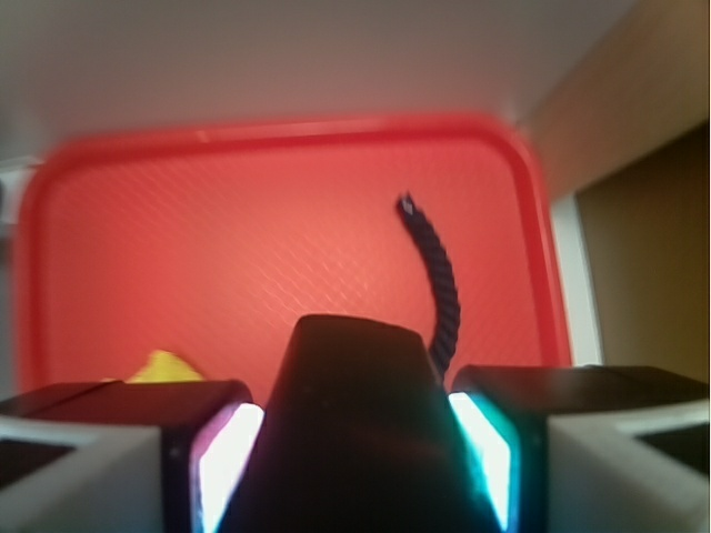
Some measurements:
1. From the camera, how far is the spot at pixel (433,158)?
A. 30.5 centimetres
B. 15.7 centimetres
A.
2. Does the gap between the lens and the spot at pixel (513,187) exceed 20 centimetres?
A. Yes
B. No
A.
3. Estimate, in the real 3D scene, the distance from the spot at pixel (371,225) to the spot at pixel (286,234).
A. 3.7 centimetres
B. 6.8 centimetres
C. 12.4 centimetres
B.
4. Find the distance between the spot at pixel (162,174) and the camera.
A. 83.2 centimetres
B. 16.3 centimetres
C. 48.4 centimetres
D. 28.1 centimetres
D.
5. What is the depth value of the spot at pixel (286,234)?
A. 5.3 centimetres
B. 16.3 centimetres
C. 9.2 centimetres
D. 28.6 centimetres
D.
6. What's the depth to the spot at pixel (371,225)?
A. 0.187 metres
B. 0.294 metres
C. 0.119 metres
B.
